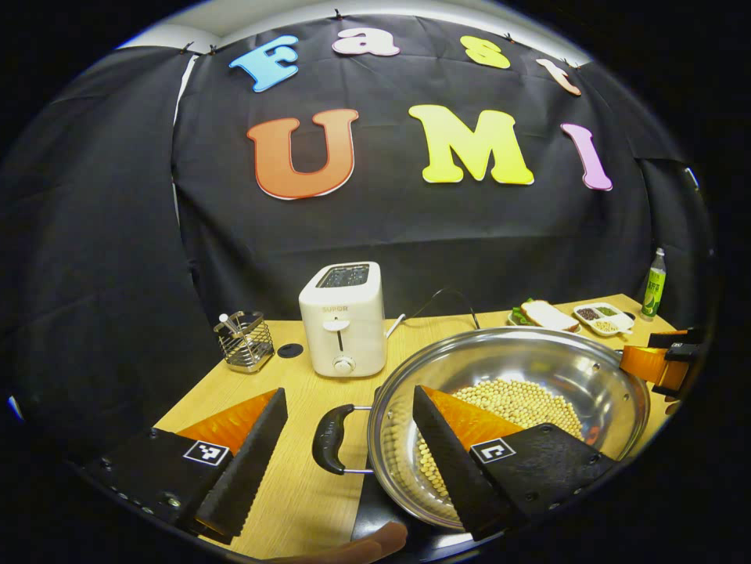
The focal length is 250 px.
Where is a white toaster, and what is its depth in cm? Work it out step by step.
Pixel: (340, 294)
Edge pixels: (304, 323), (383, 317)
Apparent size = √((383 - 304)² + (323 - 317)²) = 79 px
Physical size ≈ 11.0 cm
Depth = focal length · physical size / apparent size = 250 · 11.0 / 79 = 34.8 cm
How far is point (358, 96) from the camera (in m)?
0.498
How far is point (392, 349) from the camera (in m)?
0.444
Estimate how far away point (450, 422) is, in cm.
9.8
